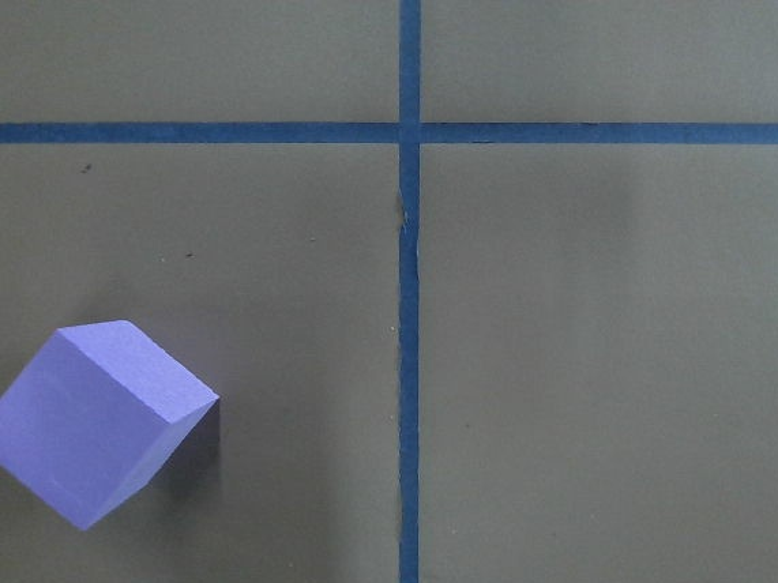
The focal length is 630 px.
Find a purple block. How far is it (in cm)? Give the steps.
Location: (101, 407)
Edges: (31, 490), (154, 344)
Size in the image = sqrt((154 - 31)^2 + (490 - 344)^2) = 191 px
Real size: about 8.1 cm
Distance = focal length * real size / size in the image = 630 * 8.1 / 191 = 26.7 cm
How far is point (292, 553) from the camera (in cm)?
32.4
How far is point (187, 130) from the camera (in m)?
0.309
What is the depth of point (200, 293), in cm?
31.5
